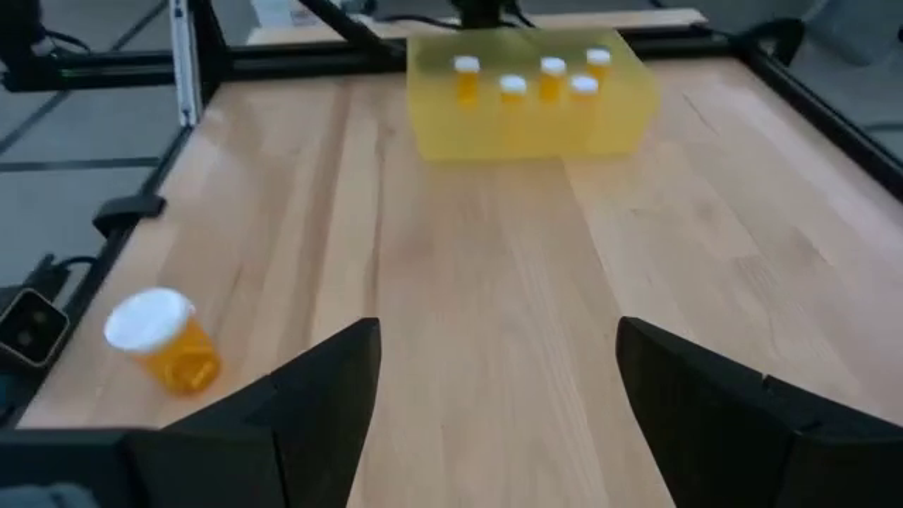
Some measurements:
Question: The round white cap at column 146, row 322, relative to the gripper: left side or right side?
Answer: left

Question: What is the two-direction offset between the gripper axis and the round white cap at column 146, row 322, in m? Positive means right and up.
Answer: (-0.195, -0.077)

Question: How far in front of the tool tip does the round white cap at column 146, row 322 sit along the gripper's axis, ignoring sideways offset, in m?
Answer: 0.142

